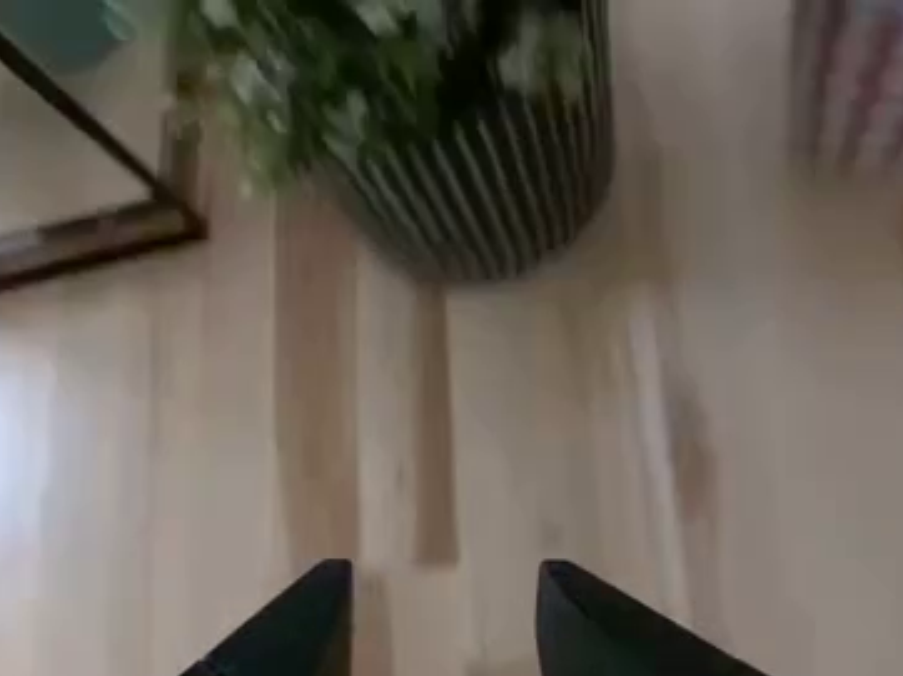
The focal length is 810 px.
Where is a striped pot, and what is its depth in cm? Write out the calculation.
Position in the image: (472, 200)
Opposite edges: (383, 248), (609, 101)
Span in pixels = sqrt((609 - 383)^2 + (248 - 101)^2) = 270 px
Physical span: about 10.3 cm
Depth = focal length * physical span / span in pixels = 810 * 10.3 / 270 = 30.9 cm
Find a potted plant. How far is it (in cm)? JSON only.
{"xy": [417, 101], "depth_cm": 23.3}
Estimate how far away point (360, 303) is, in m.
0.387
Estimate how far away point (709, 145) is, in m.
0.348
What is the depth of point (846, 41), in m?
0.338
